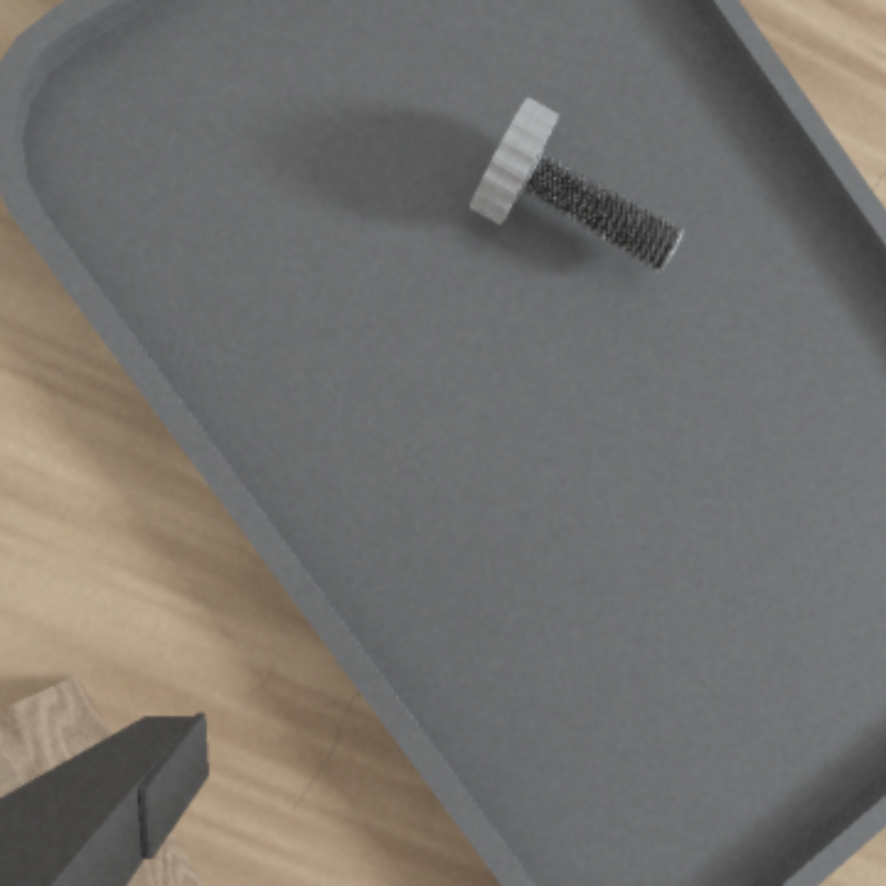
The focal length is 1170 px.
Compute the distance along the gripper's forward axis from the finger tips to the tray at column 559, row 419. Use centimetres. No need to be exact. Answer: 11 cm
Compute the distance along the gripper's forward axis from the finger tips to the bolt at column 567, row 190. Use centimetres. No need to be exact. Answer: 11 cm
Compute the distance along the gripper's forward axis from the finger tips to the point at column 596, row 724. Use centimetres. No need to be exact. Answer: 10 cm
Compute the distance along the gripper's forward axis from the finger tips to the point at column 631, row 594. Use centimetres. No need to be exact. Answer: 11 cm
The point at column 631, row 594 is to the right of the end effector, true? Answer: yes
